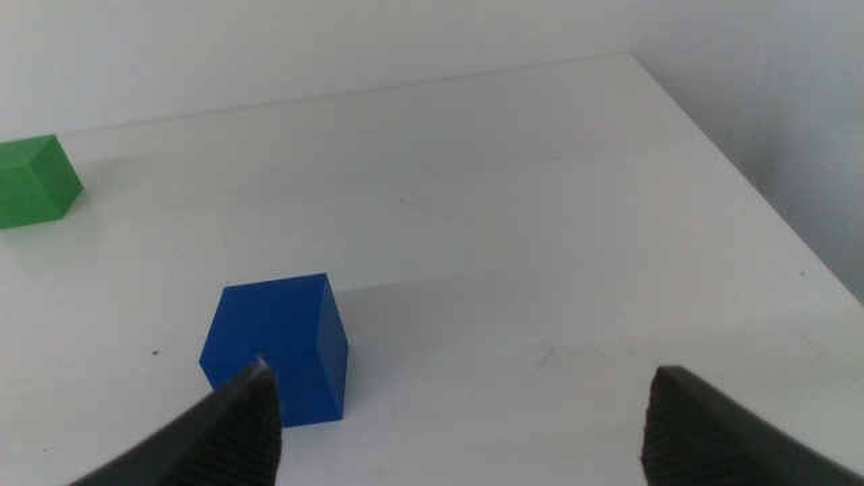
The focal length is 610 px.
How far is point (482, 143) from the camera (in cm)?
48.8
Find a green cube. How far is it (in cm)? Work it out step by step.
Pixel: (41, 182)
Endpoints: (29, 138), (43, 220)
Size in the image = √((43 − 29)² + (220 − 138)²) = 83 px
Real size ≈ 6.9 cm
Depth = focal length × real size ÷ size in the image = 610 × 6.9 ÷ 83 = 50.7 cm
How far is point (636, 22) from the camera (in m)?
0.59
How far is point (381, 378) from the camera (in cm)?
29.8
